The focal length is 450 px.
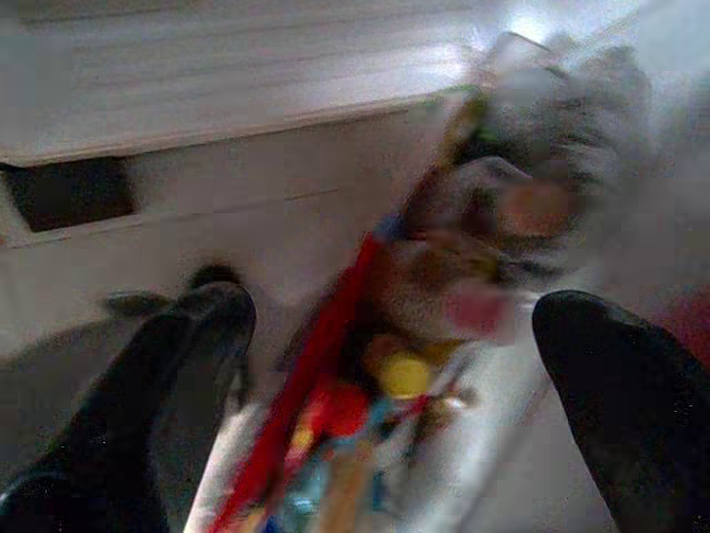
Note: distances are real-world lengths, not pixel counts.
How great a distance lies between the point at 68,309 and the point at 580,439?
0.62 meters

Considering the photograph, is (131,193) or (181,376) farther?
(131,193)

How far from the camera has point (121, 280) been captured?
1.892 feet

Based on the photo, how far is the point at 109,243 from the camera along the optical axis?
1.862ft

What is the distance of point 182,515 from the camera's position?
2.79 inches

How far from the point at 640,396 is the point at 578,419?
0.02 meters

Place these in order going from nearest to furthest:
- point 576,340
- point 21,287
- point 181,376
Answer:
point 181,376 < point 576,340 < point 21,287

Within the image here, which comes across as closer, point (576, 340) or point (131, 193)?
point (576, 340)

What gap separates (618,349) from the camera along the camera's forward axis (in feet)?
0.25

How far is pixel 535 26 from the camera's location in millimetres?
490

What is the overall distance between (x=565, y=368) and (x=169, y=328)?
0.247 feet

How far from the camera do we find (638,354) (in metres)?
0.07

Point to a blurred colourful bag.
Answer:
[444,322]

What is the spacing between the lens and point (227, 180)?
1.939 ft

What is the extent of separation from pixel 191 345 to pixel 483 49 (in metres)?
0.55

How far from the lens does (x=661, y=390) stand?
0.07 meters

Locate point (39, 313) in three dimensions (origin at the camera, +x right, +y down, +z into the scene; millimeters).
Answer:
(-389, 59, 556)

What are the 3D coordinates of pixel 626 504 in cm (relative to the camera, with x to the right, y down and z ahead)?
(4.4, 3.8, 7.2)
